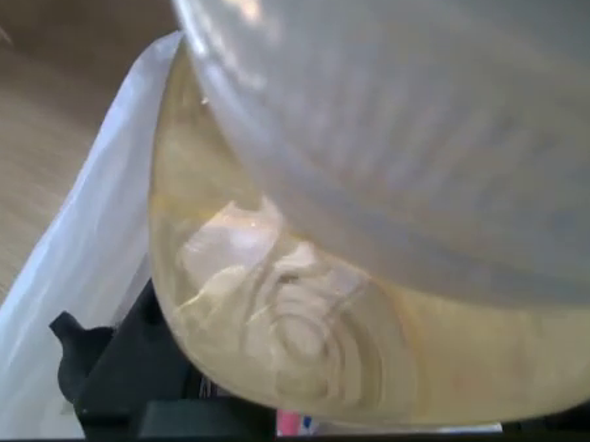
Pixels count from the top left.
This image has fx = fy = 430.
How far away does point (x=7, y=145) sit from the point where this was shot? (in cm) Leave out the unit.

43.9

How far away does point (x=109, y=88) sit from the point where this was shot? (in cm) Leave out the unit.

46.4

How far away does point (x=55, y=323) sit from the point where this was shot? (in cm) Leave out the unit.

18.5

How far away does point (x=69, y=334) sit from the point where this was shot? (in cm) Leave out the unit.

17.9

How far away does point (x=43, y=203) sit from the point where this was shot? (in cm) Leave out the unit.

39.2

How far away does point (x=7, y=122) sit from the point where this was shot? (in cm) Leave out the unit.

45.8

